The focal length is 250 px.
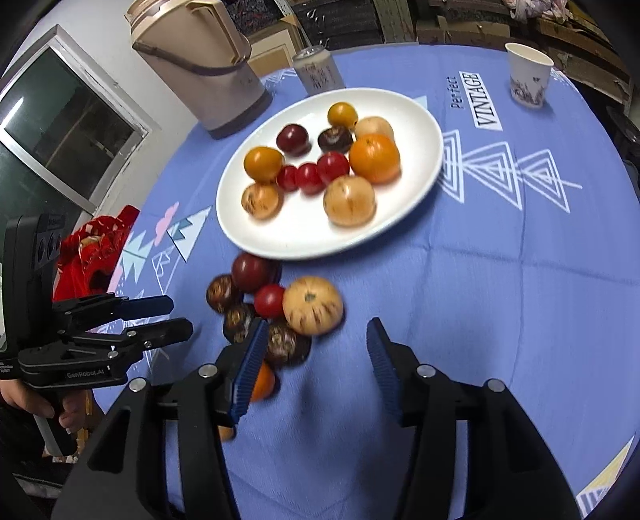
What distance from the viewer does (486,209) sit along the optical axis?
0.175 meters

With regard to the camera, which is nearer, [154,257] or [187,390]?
[187,390]

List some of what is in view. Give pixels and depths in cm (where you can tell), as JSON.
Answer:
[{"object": "paper cup", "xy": [527, 76]}, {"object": "white plate", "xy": [416, 116], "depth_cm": 21.5}, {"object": "drink can", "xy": [317, 72], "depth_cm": 28.9}, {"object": "red bag", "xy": [95, 248]}, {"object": "beige thermos jug", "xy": [199, 67], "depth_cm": 26.8}, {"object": "tan fruit", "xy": [313, 306], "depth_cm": 17.1}]

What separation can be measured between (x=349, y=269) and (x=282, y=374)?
4.16 inches

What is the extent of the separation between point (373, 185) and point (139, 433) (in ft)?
0.794

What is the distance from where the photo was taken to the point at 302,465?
0.149 meters

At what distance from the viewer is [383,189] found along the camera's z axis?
0.712 feet

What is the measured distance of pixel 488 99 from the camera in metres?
0.217

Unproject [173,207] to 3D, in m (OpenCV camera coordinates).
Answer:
(-0.260, -0.102, 0.388)

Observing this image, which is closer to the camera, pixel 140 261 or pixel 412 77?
pixel 412 77

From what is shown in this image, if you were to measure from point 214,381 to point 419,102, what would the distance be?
1.194ft

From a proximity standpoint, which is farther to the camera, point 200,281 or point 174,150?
point 174,150

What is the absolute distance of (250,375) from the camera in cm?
8.7

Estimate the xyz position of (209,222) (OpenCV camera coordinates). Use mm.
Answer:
(-148, -58, 316)

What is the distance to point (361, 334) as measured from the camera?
180 millimetres

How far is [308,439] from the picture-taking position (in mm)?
158

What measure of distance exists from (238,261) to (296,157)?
0.155 metres

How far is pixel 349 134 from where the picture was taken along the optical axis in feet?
0.803
